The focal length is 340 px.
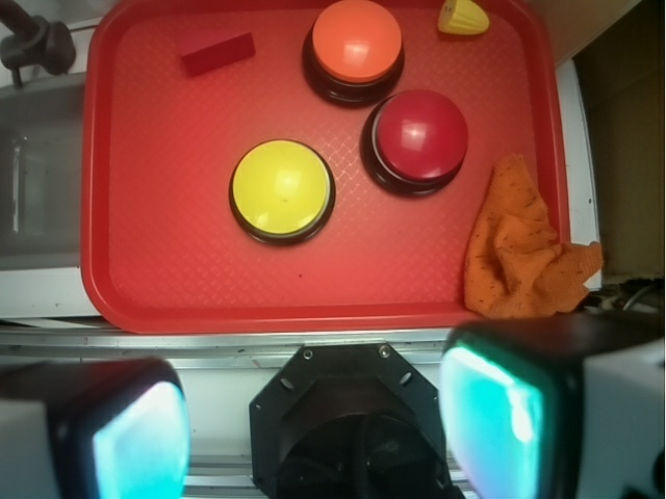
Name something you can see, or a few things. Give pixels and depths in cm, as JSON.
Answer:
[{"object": "yellow button", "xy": [280, 189], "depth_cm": 25.1}, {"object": "cloth", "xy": [515, 255], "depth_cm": 26.3}, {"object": "tray", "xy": [135, 291], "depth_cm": 28.3}, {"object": "red button", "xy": [421, 135], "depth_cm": 25.4}, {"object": "orange button", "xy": [356, 42], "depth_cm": 25.6}]

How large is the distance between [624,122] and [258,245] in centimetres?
33.4

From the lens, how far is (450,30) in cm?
28.4

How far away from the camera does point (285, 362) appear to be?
0.265 metres

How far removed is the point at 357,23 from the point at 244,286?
22.7 cm

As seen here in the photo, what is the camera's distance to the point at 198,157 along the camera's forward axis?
0.287 m

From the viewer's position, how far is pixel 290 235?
0.845 feet

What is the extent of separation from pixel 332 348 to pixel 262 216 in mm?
113

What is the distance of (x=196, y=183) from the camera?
287mm

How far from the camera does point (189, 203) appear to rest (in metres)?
0.286

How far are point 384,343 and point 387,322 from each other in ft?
0.055

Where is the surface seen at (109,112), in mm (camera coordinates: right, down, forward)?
(-180, -124, 287)

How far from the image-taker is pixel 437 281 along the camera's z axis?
0.286 m

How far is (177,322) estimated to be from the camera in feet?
0.883

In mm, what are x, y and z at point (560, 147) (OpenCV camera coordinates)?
(209, -92, 280)
